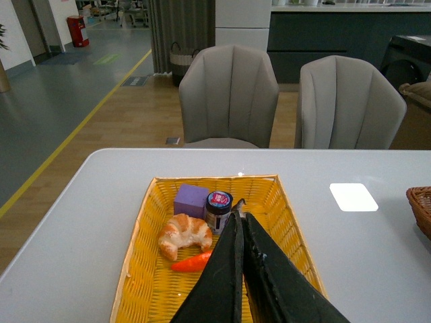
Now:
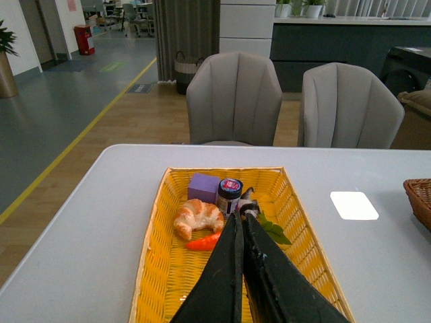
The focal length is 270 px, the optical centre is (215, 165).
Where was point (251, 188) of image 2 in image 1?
[242, 200]
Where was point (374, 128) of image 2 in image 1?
[375, 125]
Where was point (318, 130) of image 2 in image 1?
[316, 128]
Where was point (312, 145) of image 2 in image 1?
[310, 144]
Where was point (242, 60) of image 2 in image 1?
[236, 53]
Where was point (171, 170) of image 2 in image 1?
[157, 180]
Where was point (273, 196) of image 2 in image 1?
[267, 207]
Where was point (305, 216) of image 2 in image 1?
[299, 233]
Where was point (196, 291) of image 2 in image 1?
on the gripper
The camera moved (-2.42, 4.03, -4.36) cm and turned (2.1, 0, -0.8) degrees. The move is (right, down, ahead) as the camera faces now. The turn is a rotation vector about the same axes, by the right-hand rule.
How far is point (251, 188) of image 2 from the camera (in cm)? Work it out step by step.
Same point in image 1: (242, 200)
Lens distortion: small
With the camera's turn undone = (242, 200) rotated by (-2.1, 0, 0.8) degrees = (242, 210)
Shift in y = 210 − 188 = 22 px
Pixels from centre = 210 − 165 = 45 px
Depth = (focal length × move down − pixels from centre × move ahead) / shift = (270 × 4.03 − 45 × (-4.36)) / 22 = (1088.1 − (-196.2)) / 22 = 1284.3 / 22 = 58.4 cm
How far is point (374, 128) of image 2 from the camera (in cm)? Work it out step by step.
Same point in image 1: (375, 125)
Lens distortion: small
With the camera's turn undone = (375, 125) rotated by (-2.1, 0, 0.8) degrees = (375, 137)
Shift in y = 137 − 128 = 9 px, too small to triangulate
Estimated depth ≈ 108.8 cm
